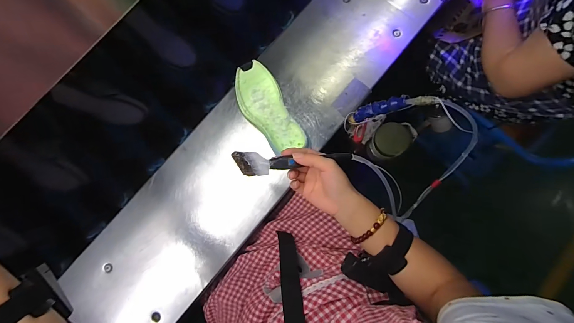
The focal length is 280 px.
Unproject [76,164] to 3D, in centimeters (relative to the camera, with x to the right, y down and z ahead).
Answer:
(-47.6, 0.7, 63.3)

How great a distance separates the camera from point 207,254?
1.865ft

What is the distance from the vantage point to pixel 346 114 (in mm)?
605

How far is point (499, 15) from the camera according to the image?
0.609 m

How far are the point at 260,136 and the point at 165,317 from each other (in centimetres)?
40.9

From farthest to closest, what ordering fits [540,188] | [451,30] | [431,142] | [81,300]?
[540,188], [431,142], [451,30], [81,300]

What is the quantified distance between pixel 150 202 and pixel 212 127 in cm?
20.8

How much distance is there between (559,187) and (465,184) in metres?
0.480

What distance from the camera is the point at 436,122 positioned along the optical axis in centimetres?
110.1

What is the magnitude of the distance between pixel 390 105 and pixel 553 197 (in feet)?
4.318

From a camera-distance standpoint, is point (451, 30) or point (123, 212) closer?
point (123, 212)

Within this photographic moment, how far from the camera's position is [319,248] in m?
0.527

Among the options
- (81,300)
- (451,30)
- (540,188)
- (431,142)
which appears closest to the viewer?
(81,300)

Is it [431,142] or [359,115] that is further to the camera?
[431,142]

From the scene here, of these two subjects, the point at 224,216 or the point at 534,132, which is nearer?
the point at 224,216

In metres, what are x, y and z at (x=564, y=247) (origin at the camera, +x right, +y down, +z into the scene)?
(1.277, 0.394, 1.286)

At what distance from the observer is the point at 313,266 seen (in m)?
0.516

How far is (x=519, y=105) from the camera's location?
2.171ft

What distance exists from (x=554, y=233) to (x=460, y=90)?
1.073 metres

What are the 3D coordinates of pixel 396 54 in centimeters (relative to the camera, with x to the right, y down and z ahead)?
(24.5, -23.9, 62.8)

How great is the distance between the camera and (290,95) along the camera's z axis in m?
0.613

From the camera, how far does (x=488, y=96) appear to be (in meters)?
0.693

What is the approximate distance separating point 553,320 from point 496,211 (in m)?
1.443
